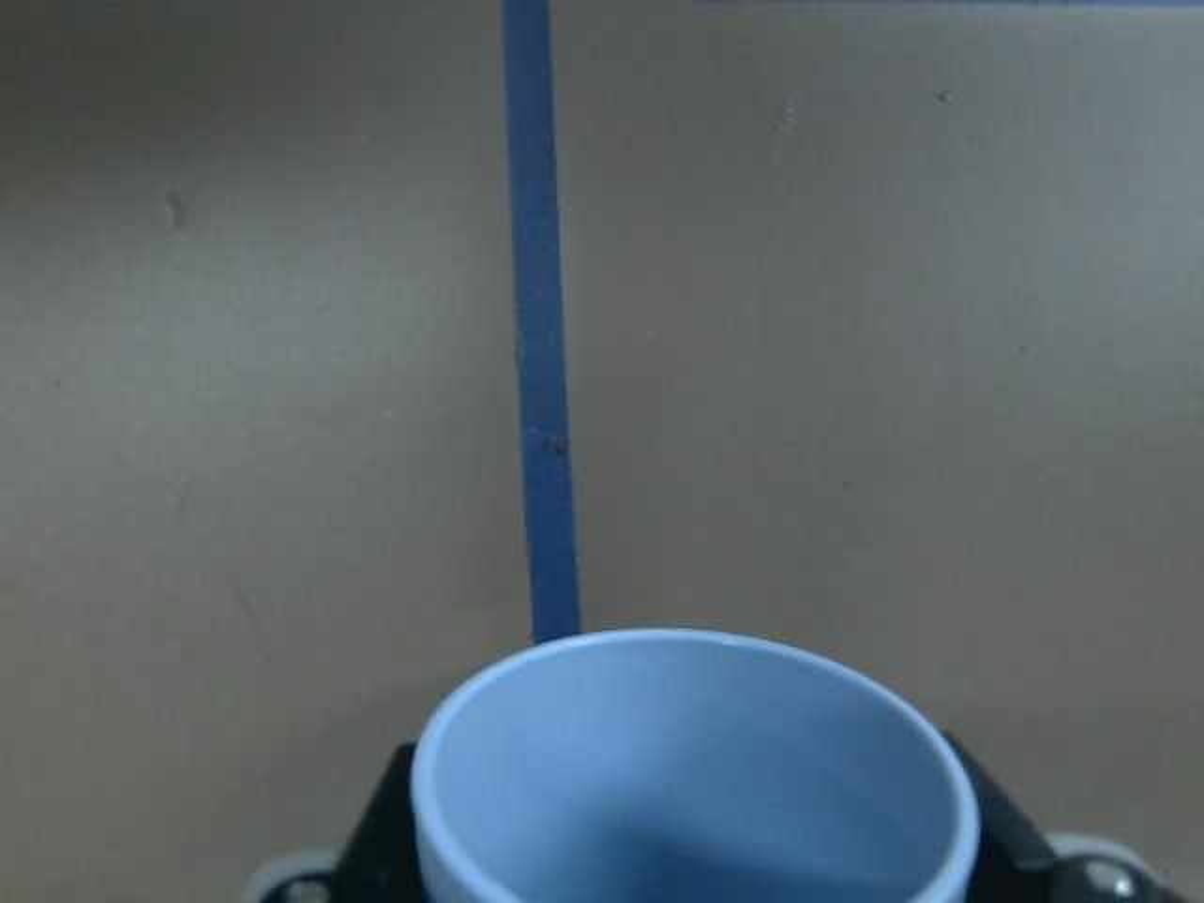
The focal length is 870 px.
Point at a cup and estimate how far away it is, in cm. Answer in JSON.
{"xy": [616, 766], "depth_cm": 15.2}
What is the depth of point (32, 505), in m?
0.173
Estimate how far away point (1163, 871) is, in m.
0.192
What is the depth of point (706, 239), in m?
0.188
